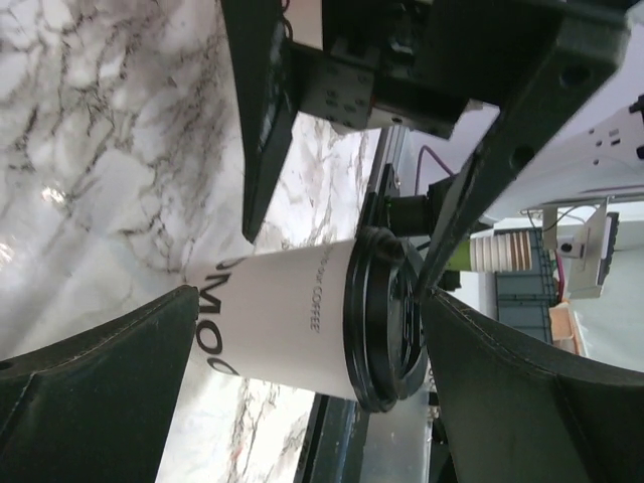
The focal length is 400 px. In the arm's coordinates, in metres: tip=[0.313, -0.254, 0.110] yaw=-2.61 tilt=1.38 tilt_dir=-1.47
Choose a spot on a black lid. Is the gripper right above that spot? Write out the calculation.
Black lid: pixel (385, 352)
Going straight down, the gripper lands at: (132, 304)
Gap right in the image ≈ 0.030 m
Gap up in the image ≈ -0.021 m
Image right, in the arm's axes = (cos(yaw), sin(yaw)) = (cos(-2.61), sin(-2.61)) = (-0.862, -0.507)
Image up, in the arm's axes = (-sin(yaw), cos(yaw)) = (0.507, -0.862)
Move = gap right × image right + gap up × image up = 0.030 × (-0.862, -0.507) + (-0.021) × (0.507, -0.862) = (-0.037, 0.003) m
Goal = tip + move = (0.313, -0.254) + (-0.037, 0.003) = (0.276, -0.251) m
Distance to move = √((-0.037)² + 0.003²) = 0.037 m
Lined up (within 0.02 m)? 0.037 ≥ 0.02, so no
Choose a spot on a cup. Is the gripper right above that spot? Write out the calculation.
Cup: pixel (320, 319)
Going straight down, the gripper lands at: (132, 304)
Gap right in the image ≈ 0.023 m
Gap up in the image ≈ -0.008 m
Image right, in the arm's axes = (cos(yaw), sin(yaw)) = (cos(-2.61), sin(-2.61)) = (-0.862, -0.507)
Image up, in the arm's axes = (-sin(yaw), cos(yaw)) = (0.507, -0.862)
Move = gap right × image right + gap up × image up = 0.023 × (-0.862, -0.507) + (-0.008) × (0.507, -0.862) = (-0.024, -0.005) m
Goal = tip + move = (0.313, -0.254) + (-0.024, -0.005) = (0.289, -0.259) m
Distance to move = √((-0.024)² + (-0.005)²) = 0.025 m
Lined up (within 0.02 m)? 0.025 ≥ 0.02, so no
